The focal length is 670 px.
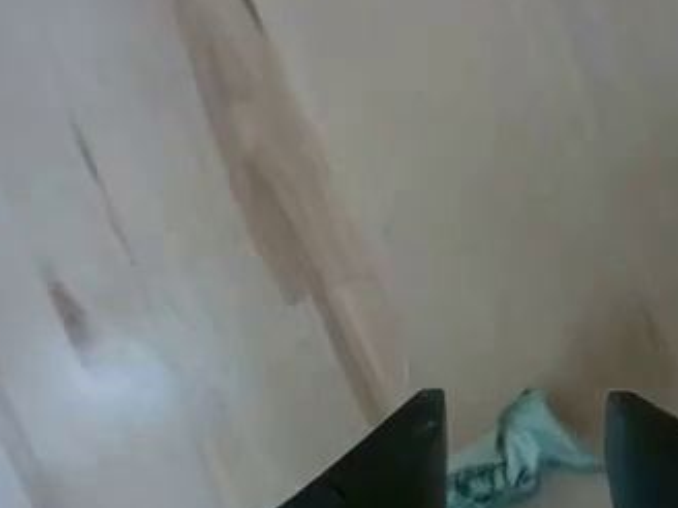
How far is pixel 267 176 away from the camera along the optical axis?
14.3cm

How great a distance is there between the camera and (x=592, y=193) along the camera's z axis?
110 millimetres

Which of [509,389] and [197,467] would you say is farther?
[197,467]

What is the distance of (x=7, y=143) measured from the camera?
0.18 metres

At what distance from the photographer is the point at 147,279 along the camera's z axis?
0.16 m

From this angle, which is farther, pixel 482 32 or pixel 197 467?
pixel 197 467

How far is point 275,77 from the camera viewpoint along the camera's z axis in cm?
13.8

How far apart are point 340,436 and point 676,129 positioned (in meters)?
0.09

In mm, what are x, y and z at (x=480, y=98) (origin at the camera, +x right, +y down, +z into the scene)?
(25, -28, 118)

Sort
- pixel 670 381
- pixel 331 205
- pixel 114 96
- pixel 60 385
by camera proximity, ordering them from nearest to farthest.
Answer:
pixel 670 381 < pixel 331 205 < pixel 114 96 < pixel 60 385

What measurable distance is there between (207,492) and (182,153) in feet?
0.26

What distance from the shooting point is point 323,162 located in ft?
0.45

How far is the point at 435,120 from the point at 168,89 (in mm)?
61

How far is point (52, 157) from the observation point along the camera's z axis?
0.565 feet

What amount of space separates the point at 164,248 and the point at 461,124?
0.08 metres

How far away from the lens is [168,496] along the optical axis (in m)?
0.17

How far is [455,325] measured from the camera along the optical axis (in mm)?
127

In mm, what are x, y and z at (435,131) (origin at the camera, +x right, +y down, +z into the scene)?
(18, -22, 123)

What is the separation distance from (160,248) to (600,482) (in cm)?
10.8

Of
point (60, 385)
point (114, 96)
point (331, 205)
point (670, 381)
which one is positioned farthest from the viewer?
point (60, 385)

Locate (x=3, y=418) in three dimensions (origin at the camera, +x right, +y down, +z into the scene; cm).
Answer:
(-9.0, 4.5, 19.9)

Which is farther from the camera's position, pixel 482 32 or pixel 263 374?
pixel 263 374
